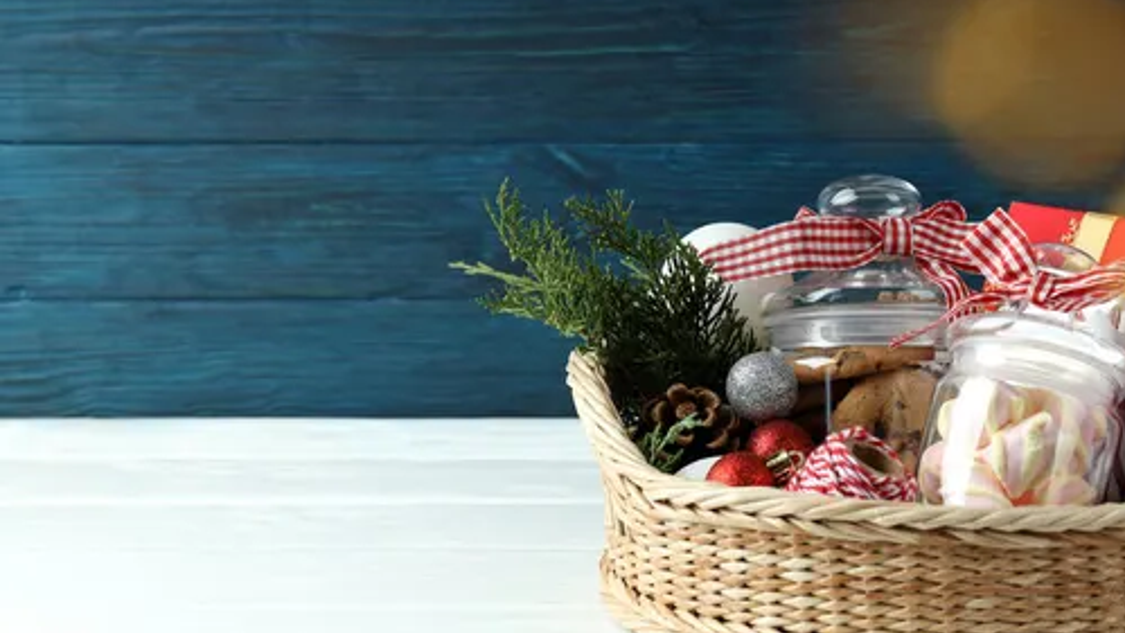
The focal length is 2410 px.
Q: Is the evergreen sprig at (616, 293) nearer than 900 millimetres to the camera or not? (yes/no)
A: No.
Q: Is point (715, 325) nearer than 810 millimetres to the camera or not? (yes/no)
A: No.
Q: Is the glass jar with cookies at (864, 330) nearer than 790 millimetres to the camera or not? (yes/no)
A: No.
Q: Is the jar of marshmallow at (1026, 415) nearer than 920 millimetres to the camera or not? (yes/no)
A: No.
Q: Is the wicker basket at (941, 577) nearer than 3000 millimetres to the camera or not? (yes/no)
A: Yes.
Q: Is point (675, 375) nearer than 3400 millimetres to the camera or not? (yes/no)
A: Yes.
